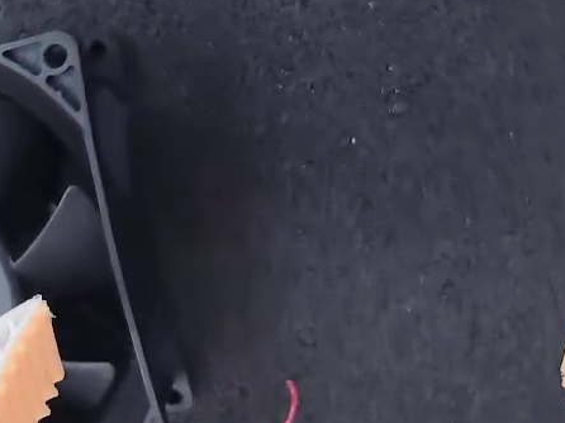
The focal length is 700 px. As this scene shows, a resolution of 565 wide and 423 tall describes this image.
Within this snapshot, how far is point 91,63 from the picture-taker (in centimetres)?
14.4

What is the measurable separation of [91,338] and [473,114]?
9.4 cm

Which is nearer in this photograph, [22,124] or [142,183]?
[22,124]

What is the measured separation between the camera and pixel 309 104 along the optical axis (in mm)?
149

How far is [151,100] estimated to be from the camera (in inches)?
5.89

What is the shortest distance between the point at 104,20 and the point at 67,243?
0.168 feet

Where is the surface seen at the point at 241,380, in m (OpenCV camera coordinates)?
(-0.010, 0.041, 0.164)

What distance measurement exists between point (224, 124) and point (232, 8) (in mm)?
26

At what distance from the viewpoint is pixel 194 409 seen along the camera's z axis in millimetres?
166

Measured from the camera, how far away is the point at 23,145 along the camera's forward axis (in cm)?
12.9

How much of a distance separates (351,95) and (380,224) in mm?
29

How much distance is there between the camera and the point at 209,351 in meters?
0.162

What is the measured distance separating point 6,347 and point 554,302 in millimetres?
124

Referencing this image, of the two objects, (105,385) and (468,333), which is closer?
(105,385)

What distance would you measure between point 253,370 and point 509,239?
0.068 meters

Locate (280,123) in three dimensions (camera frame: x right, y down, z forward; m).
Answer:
(0.000, -0.019, 0.150)

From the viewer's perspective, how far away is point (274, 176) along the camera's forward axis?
15.3cm

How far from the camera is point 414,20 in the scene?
0.145 metres

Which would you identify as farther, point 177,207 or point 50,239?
point 177,207

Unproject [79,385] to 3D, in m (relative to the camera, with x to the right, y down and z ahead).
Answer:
(-0.043, 0.037, 0.138)

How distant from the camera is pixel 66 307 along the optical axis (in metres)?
0.134
